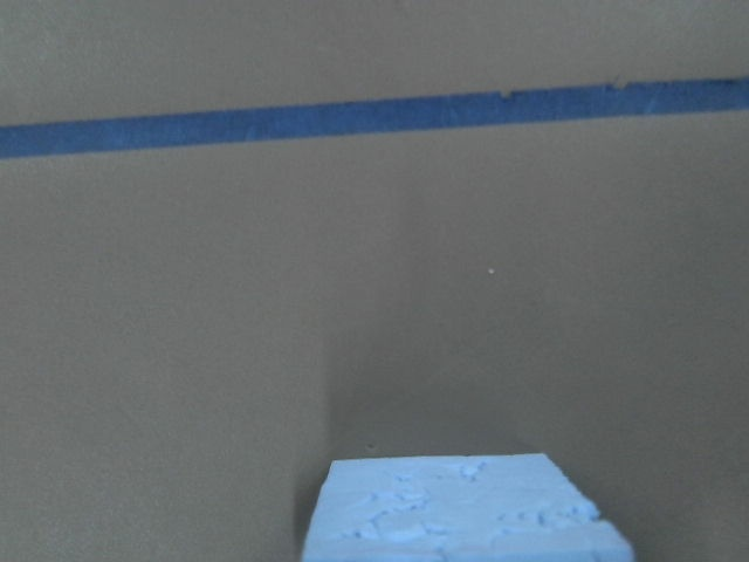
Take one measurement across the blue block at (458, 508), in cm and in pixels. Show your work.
Actual size ~ 6.2 cm
Edges: (316, 508), (596, 508)
Size in pixels = 596 - 316 = 280 px
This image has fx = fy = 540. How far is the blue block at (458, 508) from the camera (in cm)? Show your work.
Depth = focal length * actual size / size in pixels = 540 * 6.2 / 280 = 12.0 cm
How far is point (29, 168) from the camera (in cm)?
16.4
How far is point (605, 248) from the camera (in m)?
0.159
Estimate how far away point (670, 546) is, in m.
0.157
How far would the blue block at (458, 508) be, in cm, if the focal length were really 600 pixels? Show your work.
Depth = focal length * actual size / size in pixels = 600 * 6.2 / 280 = 13.3 cm
